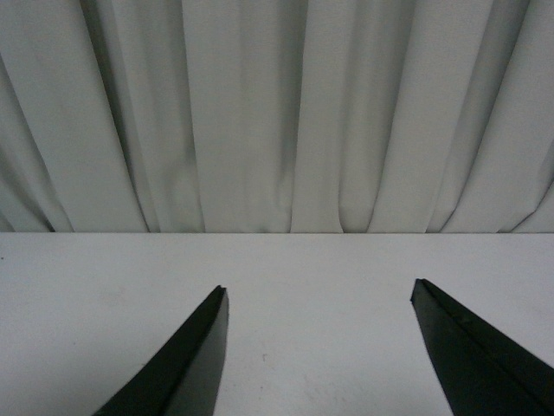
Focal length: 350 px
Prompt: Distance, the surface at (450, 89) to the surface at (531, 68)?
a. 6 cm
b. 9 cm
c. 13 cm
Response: b

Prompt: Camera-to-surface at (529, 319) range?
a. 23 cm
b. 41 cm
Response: b

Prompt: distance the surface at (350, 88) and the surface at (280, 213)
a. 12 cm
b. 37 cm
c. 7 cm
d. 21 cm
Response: d

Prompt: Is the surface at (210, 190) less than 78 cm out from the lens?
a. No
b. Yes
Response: b

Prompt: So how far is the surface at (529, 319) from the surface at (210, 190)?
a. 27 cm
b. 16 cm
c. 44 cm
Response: c

